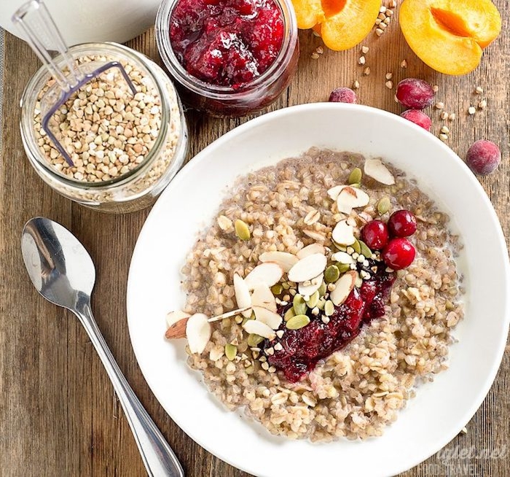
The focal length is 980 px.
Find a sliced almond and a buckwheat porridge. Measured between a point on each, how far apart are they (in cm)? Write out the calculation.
Sliced almond: pixel (242, 295), depth ~ 50.1 cm
Buckwheat porridge: pixel (321, 297), depth ~ 50.3 cm
Offset across the image ~ 4.1 cm
Depth offset = 50.3 - 50.1 = 0.2 cm
Total distance = sqrt(offset across the image**2 + depth offset**2) = sqrt(4.1**2 + 0.2**2) = 4.1 cm
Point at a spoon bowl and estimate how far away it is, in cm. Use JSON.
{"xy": [57, 262], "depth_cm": 52.8}
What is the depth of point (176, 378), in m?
0.52
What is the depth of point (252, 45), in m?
0.48
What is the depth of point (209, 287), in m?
0.52
